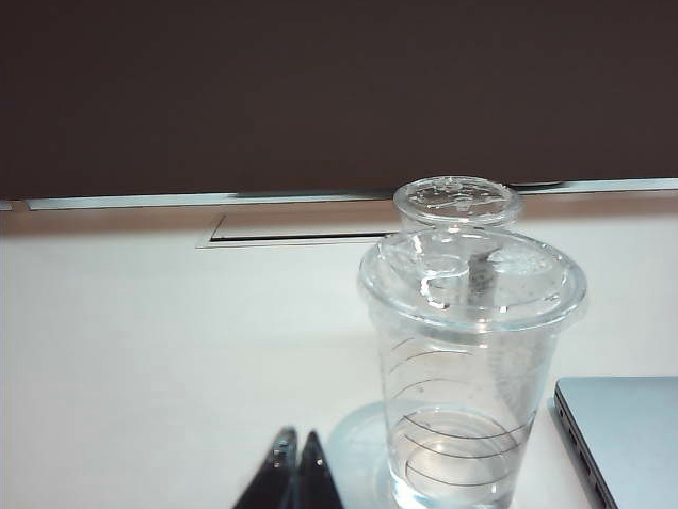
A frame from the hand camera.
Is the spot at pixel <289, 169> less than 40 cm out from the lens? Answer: No
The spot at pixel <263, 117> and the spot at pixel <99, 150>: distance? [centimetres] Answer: Approximately 23.3 cm
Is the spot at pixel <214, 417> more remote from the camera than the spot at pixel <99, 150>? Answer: No
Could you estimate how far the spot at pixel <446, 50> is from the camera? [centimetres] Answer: Approximately 61.7 cm
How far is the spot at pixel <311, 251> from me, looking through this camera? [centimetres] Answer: Approximately 57.9 cm
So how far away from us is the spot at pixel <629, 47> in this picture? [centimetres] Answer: Approximately 61.8 cm
